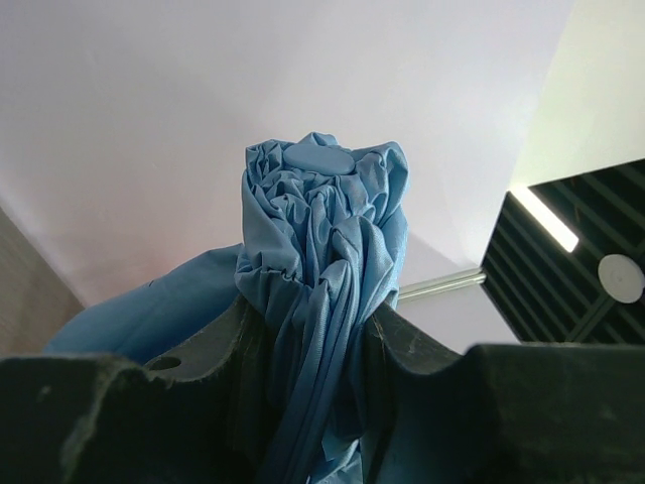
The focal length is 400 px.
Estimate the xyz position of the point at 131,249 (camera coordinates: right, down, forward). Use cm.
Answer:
(-35.7, 1.0, 73.2)

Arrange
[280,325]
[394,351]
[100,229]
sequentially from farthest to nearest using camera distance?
[100,229], [280,325], [394,351]

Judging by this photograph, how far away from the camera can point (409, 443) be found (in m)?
0.063

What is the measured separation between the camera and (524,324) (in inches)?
109.70

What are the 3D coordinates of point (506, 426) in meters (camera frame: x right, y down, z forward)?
(0.016, 0.016, 0.035)

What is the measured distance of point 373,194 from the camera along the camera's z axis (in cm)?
11.0

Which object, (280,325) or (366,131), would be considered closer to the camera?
(280,325)

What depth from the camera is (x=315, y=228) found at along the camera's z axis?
10.1 centimetres

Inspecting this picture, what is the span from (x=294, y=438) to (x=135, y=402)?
54 mm

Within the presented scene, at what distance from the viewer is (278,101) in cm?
61.5

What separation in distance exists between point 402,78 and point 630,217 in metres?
1.825

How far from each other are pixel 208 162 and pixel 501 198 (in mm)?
675

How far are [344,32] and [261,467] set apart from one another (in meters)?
0.602

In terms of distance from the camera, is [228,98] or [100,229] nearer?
[228,98]

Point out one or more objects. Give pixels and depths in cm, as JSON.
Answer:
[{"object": "gathered fabric", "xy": [324, 202], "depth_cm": 10.5}]

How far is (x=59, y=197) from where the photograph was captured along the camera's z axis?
0.620 metres

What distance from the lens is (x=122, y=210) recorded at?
26.32 inches

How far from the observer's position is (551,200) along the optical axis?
7.704ft
